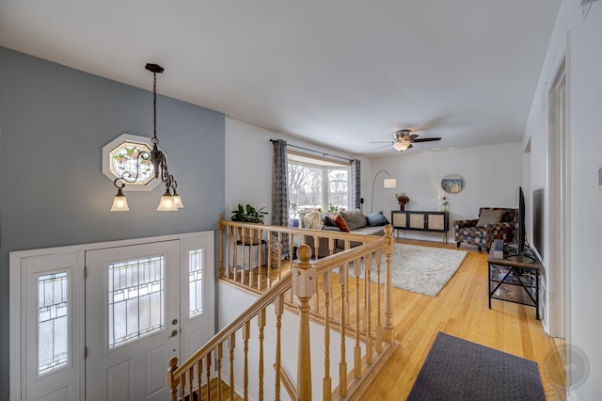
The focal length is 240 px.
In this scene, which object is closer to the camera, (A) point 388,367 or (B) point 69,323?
(A) point 388,367

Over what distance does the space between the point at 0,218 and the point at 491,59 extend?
4537 mm

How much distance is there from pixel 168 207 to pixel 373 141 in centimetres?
440

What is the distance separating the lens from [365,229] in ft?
18.5

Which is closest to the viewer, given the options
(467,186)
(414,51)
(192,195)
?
(414,51)

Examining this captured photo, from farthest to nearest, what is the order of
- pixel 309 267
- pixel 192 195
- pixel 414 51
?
1. pixel 192 195
2. pixel 414 51
3. pixel 309 267

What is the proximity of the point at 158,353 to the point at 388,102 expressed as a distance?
434 centimetres

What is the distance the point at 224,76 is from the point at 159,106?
3.48 feet

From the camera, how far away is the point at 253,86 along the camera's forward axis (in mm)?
2766

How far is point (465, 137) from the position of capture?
17.1 ft

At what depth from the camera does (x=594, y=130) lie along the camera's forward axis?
1.06m

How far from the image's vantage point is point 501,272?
11.6ft

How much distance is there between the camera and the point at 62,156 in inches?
93.1

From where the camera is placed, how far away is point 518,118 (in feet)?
12.8

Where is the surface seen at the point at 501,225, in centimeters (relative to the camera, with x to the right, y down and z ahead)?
(423, 53, 514)

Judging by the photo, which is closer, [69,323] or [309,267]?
[309,267]

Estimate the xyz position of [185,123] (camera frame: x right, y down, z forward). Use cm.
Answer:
(-155, -103, 327)

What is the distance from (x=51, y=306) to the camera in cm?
233

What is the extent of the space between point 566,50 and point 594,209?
3.45ft

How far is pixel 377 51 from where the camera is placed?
2.10 metres

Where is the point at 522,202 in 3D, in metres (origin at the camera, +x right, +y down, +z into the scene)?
(2.48, 0.03, 2.73)

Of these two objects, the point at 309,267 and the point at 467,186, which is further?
the point at 467,186

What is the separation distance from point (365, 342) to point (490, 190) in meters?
5.96
